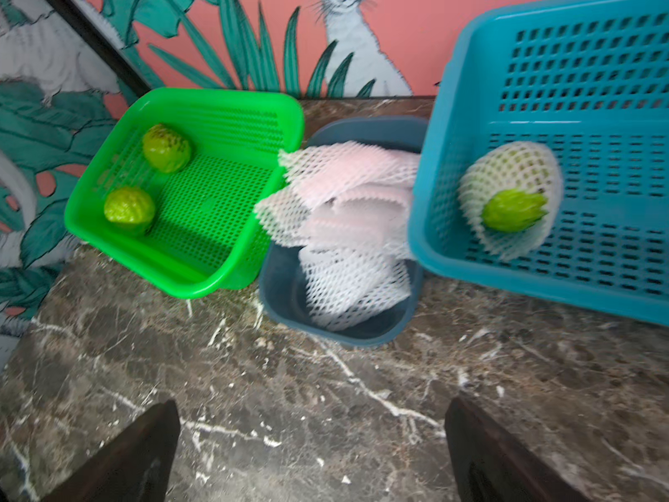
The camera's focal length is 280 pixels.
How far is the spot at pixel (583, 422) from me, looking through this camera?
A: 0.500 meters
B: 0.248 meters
B
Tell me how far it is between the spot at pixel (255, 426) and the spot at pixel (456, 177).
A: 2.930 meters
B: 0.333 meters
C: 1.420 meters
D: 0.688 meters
B
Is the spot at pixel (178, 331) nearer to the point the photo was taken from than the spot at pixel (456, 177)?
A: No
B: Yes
A
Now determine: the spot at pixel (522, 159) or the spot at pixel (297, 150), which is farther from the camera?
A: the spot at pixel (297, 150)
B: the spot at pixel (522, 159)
A
